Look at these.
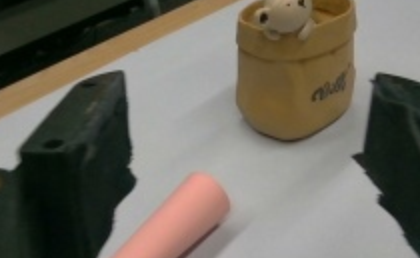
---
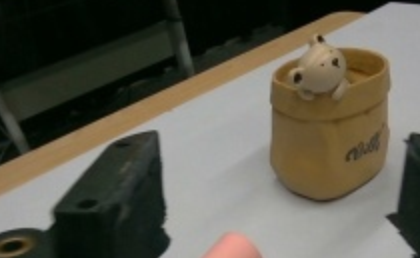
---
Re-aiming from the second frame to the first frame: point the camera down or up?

Down.

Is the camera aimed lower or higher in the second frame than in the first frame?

Higher.

